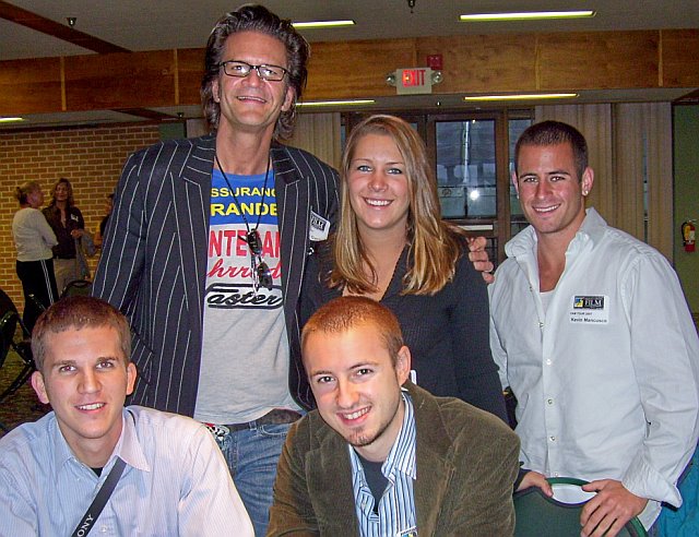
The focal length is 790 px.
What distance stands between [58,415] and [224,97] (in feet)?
2.93

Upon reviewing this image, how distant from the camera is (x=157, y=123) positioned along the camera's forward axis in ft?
37.7

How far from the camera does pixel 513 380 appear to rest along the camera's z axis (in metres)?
2.47

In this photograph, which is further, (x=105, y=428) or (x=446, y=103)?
(x=446, y=103)

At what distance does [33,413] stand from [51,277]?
13.2ft

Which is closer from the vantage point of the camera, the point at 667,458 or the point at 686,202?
the point at 667,458

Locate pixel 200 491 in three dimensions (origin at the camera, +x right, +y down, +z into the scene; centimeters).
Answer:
(-34, 51, 181)

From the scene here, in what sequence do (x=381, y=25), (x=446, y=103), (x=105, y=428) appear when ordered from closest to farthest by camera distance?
(x=105, y=428) → (x=381, y=25) → (x=446, y=103)

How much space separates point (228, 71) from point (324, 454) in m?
1.02

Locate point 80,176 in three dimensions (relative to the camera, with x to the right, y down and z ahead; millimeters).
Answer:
(-3980, -1364, 11648)

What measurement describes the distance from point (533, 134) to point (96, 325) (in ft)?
4.60

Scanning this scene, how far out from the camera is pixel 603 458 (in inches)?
87.4

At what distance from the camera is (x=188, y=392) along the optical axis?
2.00 metres

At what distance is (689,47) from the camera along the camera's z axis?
8398 millimetres

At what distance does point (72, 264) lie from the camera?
10.4 meters

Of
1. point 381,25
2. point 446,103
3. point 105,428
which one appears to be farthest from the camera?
point 446,103

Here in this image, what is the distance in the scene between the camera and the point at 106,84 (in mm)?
9078

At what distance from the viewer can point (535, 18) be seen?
7.68 meters

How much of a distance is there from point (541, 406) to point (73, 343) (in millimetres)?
1339

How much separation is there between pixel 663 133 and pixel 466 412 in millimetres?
10643

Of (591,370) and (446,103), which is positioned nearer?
(591,370)

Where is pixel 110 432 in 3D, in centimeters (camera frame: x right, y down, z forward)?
(-56, 38, 184)

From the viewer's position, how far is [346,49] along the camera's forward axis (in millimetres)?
8719
